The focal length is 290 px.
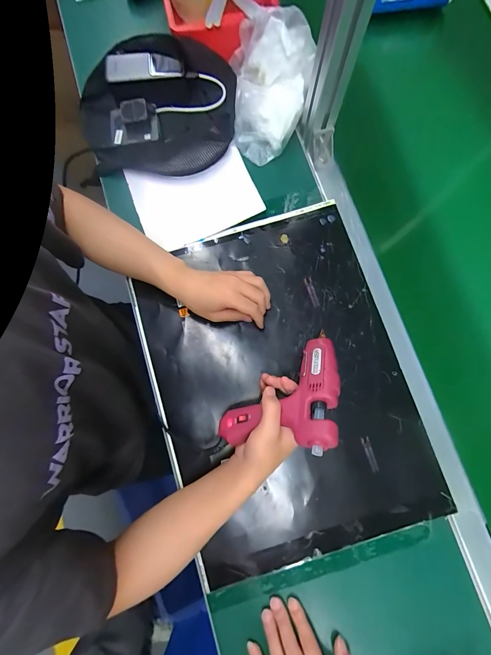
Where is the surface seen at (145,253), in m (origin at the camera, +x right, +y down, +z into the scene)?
(-0.140, -0.102, 0.406)

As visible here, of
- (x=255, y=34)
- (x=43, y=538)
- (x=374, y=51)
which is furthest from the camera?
(x=374, y=51)

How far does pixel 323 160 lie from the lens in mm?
503

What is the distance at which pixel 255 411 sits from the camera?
353mm

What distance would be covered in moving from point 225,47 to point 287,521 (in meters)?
0.758

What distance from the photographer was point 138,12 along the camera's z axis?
1.994 feet

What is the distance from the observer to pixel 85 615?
0.930ft

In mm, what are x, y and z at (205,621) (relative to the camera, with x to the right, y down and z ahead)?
(-105, 781, 715)

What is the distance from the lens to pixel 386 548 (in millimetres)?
378

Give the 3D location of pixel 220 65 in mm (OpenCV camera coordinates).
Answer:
(-40, -428, 493)

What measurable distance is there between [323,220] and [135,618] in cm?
91.0

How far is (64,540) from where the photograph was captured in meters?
0.307

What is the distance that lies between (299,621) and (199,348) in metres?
0.377

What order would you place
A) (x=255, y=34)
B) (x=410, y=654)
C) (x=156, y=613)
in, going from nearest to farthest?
(x=410, y=654) → (x=255, y=34) → (x=156, y=613)

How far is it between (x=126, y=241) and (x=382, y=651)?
2.218ft

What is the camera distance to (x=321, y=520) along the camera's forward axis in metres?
0.386

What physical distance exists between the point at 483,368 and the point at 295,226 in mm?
851

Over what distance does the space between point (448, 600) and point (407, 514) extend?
0.387 ft

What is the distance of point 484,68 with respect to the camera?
1.811 feet

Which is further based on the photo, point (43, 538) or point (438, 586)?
point (438, 586)

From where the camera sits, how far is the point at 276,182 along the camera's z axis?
496 mm

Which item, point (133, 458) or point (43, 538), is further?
point (133, 458)

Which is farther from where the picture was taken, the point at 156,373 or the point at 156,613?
the point at 156,613
